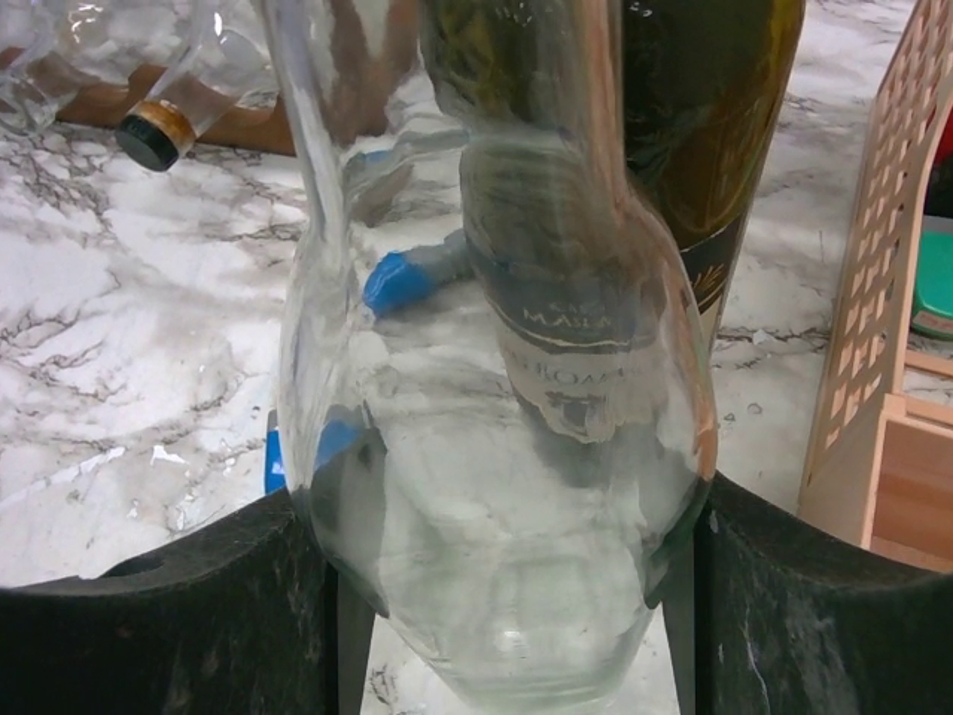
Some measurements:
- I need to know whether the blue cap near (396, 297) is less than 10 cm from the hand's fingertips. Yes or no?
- Yes.
